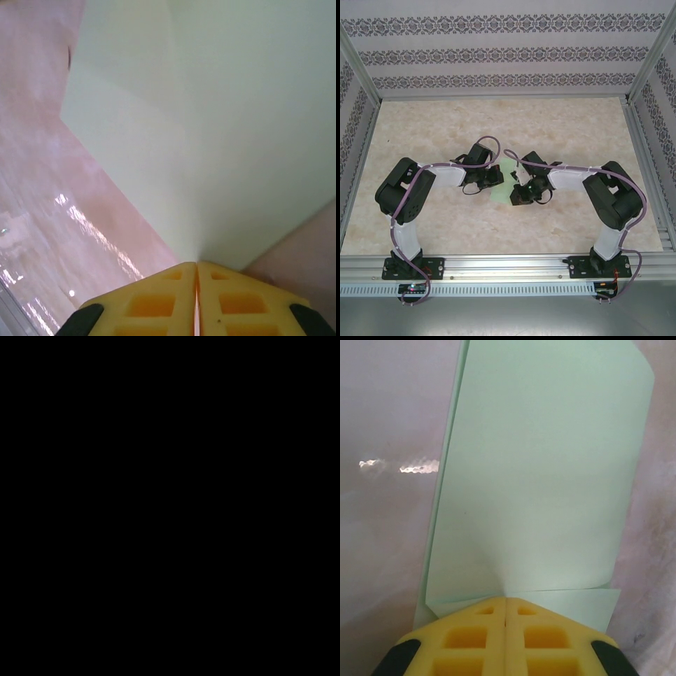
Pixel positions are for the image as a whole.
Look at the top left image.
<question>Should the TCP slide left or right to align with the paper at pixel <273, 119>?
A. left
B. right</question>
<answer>B. right</answer>
